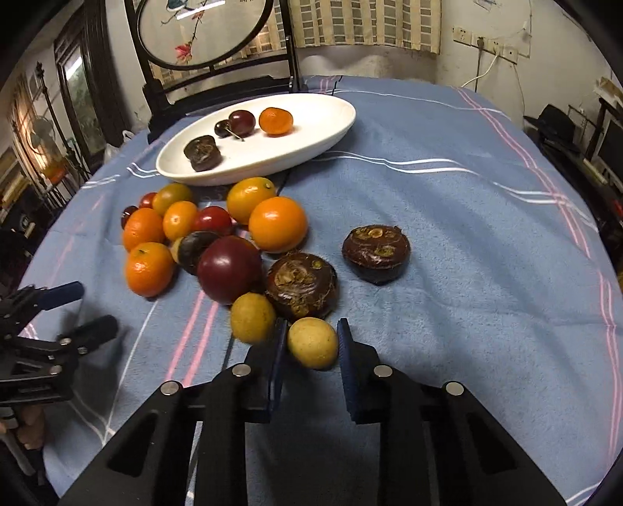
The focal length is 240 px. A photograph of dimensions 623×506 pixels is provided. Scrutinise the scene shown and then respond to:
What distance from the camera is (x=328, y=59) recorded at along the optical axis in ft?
2.491

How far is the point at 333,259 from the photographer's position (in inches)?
6.07

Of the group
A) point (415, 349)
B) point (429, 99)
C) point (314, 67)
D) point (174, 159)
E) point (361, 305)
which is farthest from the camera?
point (314, 67)

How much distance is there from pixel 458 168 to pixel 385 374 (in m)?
0.210

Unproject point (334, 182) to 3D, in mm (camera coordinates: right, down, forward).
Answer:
(20, -73, 204)

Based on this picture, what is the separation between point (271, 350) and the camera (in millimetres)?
91

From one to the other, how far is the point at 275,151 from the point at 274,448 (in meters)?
0.267

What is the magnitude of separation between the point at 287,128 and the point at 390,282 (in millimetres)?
228

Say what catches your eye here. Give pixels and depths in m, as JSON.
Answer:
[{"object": "small yellow fruit", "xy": [312, 343], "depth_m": 0.105}]

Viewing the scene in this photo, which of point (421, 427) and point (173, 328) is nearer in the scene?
point (421, 427)

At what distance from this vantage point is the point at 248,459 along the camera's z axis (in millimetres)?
87

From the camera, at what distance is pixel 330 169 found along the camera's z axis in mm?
217

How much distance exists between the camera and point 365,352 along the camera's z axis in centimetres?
8.9

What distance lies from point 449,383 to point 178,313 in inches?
6.25

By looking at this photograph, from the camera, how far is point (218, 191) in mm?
219

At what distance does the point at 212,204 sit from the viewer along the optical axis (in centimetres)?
20.7

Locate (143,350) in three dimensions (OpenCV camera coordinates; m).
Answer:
(-0.115, 0.058, 0.126)
